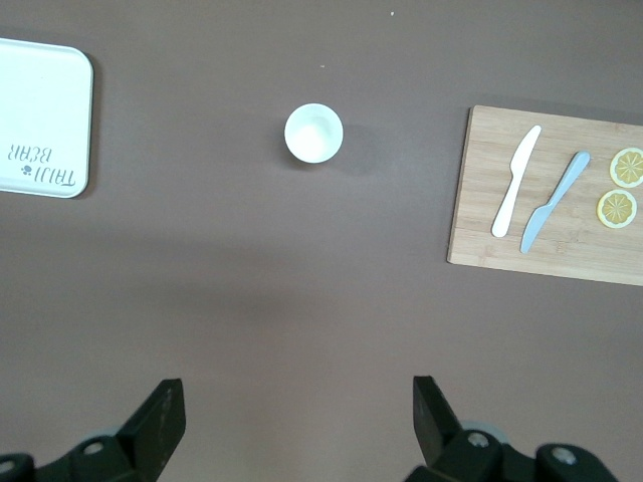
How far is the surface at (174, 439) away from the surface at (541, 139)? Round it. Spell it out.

Twenty-four inches.

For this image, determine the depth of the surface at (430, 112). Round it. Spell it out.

Twenty-three inches.

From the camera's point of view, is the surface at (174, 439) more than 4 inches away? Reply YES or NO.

YES.

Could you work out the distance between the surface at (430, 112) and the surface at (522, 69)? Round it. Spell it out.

Six inches.

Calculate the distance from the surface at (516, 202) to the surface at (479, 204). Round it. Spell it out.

Two inches.

